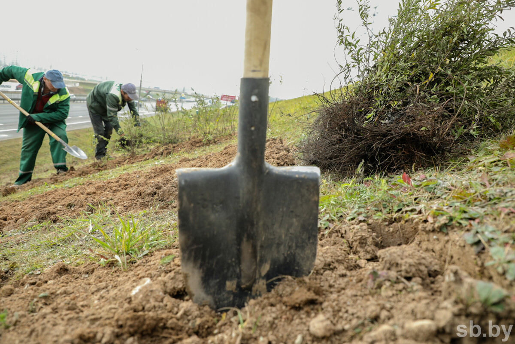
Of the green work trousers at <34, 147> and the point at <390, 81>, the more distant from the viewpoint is the green work trousers at <34, 147>.
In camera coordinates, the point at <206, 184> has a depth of 5.3 feet.
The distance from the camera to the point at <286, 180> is 5.4 feet.
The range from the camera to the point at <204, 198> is 5.3 feet.
